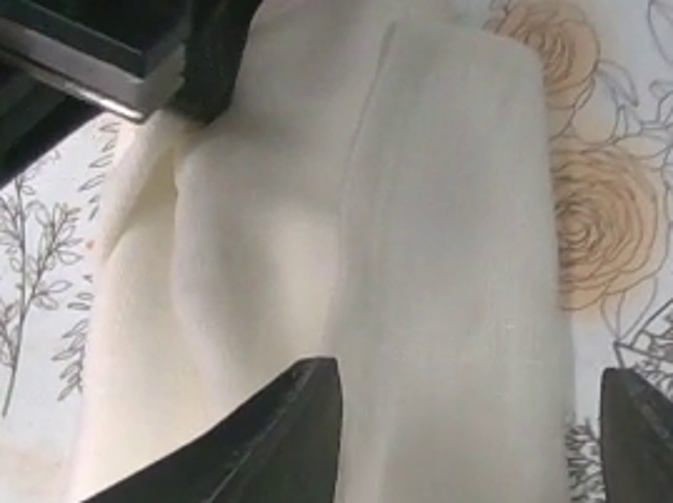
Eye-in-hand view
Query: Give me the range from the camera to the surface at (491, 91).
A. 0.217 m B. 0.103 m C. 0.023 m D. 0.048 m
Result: A
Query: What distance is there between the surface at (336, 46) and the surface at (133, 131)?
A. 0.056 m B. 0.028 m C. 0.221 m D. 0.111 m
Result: A
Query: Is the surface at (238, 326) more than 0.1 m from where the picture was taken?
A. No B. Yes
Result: B
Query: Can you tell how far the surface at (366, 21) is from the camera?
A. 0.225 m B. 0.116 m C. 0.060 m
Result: A
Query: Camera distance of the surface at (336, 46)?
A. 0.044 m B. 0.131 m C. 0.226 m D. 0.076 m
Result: C
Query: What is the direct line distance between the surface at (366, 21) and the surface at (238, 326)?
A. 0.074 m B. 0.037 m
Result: A
